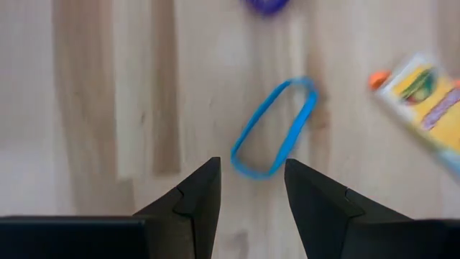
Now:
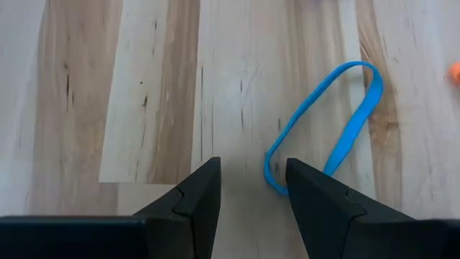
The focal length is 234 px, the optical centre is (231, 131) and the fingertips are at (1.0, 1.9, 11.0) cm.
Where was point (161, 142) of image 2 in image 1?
[158, 147]
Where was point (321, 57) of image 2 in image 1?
[272, 71]
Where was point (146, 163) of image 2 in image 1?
[150, 162]
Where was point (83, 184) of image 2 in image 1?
[105, 180]
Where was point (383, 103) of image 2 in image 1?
[318, 108]
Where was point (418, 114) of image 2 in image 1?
[344, 116]
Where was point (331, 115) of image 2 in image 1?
[280, 116]
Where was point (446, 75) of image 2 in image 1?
[367, 83]
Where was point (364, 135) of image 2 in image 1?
[303, 133]
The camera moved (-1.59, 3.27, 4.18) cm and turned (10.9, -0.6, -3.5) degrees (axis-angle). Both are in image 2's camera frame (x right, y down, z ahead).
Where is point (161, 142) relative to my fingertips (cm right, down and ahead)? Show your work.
Same point in image 1: (158, 147)
Lens distortion: small
Without the rotation = (158, 147) rotated by (-10.9, 0.6, 3.5) degrees = (156, 188)
Disparity in y = 188 - 142 = 46 px
Pixels from centre = 188 - 131 = 57 px
Depth = (focal length · move down - pixels from centre · move ahead) / disparity = (234 · 3.27 - 57 · 4.18) / 46 = (765.18 - 238.26) / 46 = 526.92 / 46 = 11.5 cm
Right of the camera = (x - centre x) · depth / focal length = (161 - 231) · 11.5 / 234 = -3.4 cm
Down from the camera = (y - centre y) · depth / focal length = (142 - 131) · 11.5 / 234 = 0.5 cm
Offset = (right, down, depth) - fingertips = (-3.4, 0.5, 11.5) - (1.0, 1.9, 11.0) = (-4.4, -1.4, 0.5) cm
Between the fingers? maybe
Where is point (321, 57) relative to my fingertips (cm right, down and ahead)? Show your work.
Same point in image 1: (272, 71)
Lens distortion: small
Without the rotation = (272, 71) rotated by (-10.9, 0.6, 3.5) degrees = (275, 119)
Disparity in y = 119 - 57 = 62 px
Pixels from centre = 119 - 131 = -12 px
Depth = (focal length · move down - pixels from centre · move ahead) / disparity = (234 · 3.27 - (-12) · 4.18) / 62 = (765.18 - (-50.16)) / 62 = 815.34 / 62 = 13.2 cm
Right of the camera = (x - centre x) · depth / focal length = (321 - 231) · 13.2 / 234 = 5.1 cm
Down from the camera = (y - centre y) · depth / focal length = (57 - 131) · 13.2 / 234 = -4.2 cm
Offset = (right, down, depth) - fingertips = (5.1, -4.2, 13.2) - (1.0, 1.9, 11.0) = (4.1, -6.1, 2.2) cm
Between the fingers? no
